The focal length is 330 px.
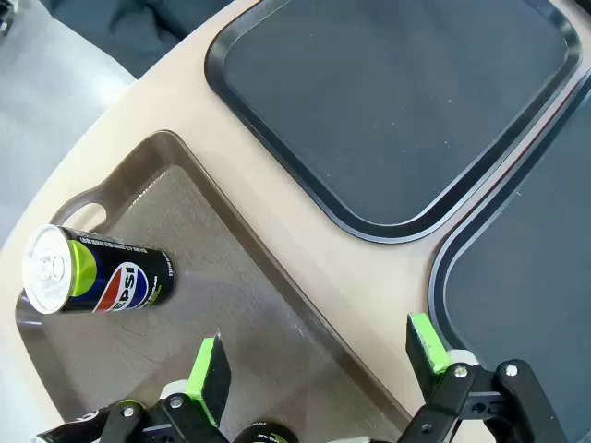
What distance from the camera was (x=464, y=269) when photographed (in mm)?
224

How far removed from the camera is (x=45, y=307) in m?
0.146

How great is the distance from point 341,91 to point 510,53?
0.170 m

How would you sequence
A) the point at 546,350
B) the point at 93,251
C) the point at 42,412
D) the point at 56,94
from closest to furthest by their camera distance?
the point at 93,251
the point at 546,350
the point at 42,412
the point at 56,94

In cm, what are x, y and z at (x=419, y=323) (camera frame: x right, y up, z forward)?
(4.8, -3.8, 12.0)

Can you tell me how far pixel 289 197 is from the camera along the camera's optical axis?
0.255 metres

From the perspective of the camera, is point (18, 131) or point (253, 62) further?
point (18, 131)

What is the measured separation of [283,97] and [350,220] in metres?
0.116

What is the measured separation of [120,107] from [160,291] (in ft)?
0.646

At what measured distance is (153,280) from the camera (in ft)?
0.745

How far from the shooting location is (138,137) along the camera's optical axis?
0.288 m

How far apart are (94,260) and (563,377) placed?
1.172 ft

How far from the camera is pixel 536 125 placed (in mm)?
226

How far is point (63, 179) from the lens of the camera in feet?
0.989

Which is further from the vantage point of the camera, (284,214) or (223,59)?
(223,59)

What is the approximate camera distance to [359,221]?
24.2cm

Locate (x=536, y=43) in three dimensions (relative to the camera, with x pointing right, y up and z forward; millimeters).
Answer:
(237, 179, 232)
